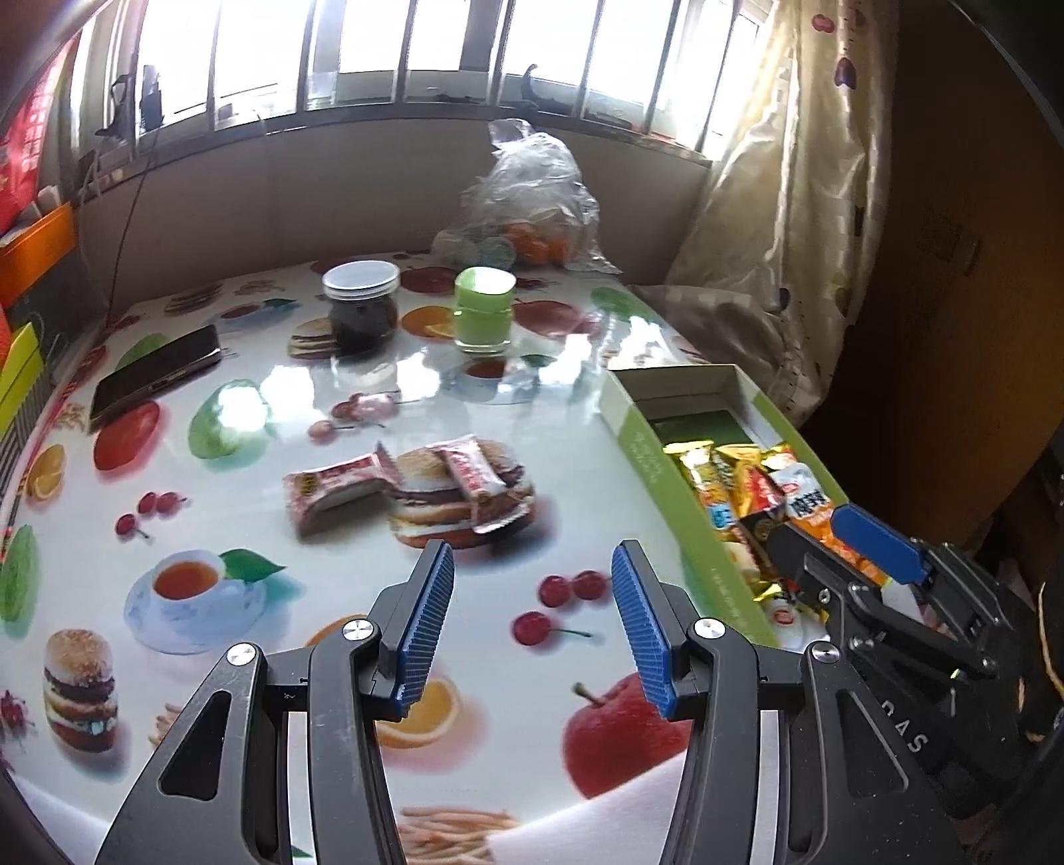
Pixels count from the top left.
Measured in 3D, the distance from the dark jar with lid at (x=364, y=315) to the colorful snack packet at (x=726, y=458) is 32.2 centimetres.
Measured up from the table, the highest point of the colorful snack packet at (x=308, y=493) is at 1.9 centimetres.
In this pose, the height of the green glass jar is 6.3 centimetres.
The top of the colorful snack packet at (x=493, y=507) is 1.9 centimetres above the table.
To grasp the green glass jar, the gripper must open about 5.0 centimetres.
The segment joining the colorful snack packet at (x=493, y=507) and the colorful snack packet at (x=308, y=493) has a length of 10.9 centimetres.
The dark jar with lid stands 5.8 centimetres high.
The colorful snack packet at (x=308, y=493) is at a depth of 21.3 centimetres.
